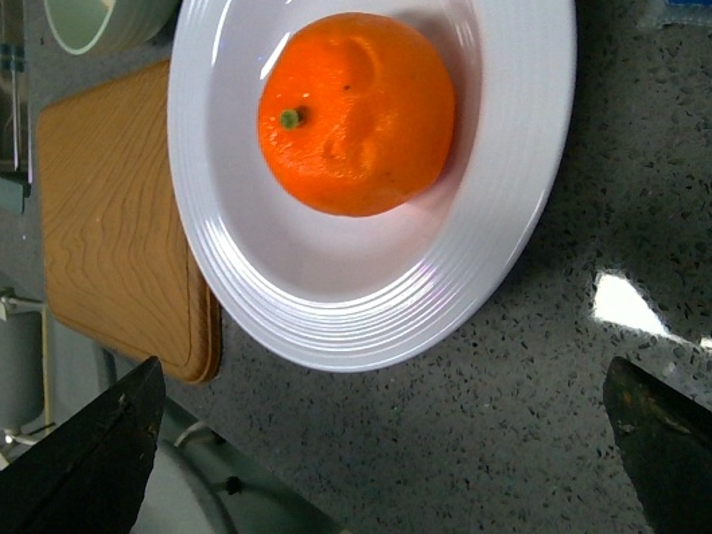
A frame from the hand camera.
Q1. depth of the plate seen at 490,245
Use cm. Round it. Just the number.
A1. 17

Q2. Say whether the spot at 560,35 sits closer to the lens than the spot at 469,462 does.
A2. Yes

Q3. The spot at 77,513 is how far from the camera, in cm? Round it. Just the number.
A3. 7

